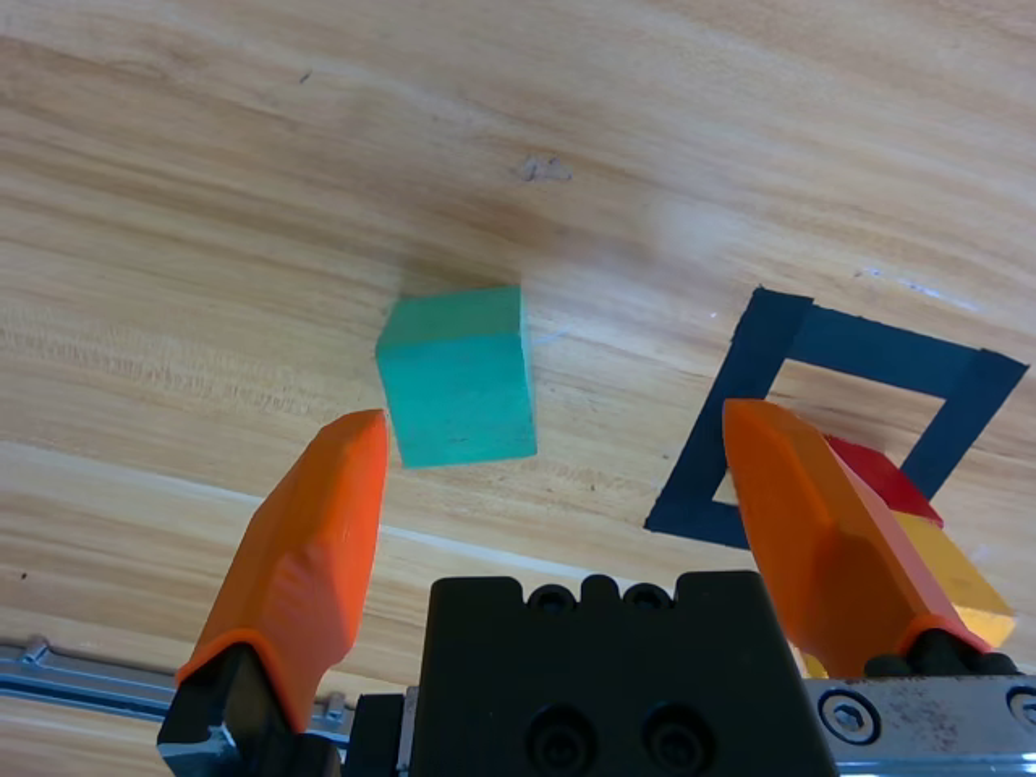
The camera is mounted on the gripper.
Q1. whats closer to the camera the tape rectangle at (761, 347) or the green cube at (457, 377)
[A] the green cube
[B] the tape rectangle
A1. [A] the green cube

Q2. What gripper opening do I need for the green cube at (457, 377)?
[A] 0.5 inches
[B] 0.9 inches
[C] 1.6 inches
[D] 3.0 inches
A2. [C] 1.6 inches

